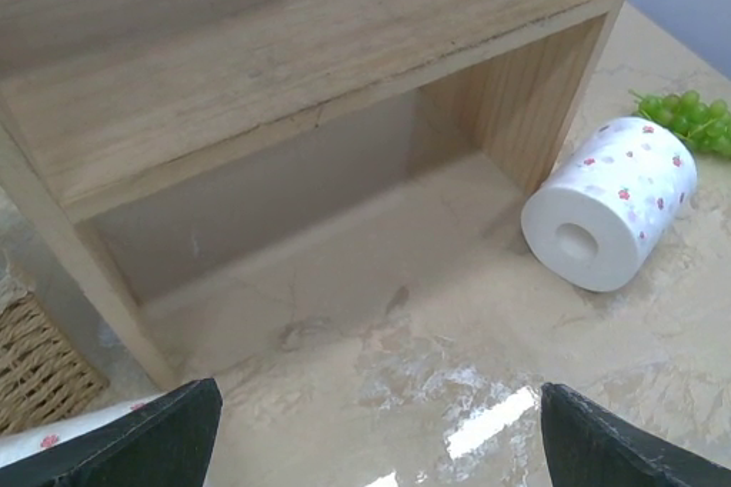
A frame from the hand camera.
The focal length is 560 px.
how far left or right do the fingers have to go to be in line with the cream-wrapped roll seen at column 604, row 209
(1) 16.2 centimetres to the right (2) 16.2 centimetres to the left
-> (1) 16.2 centimetres to the right
how much further forward from the gripper tips to the cream-wrapped roll seen at column 604, row 209
(1) 26.0 centimetres (2) 16.2 centimetres
-> (1) 26.0 centimetres
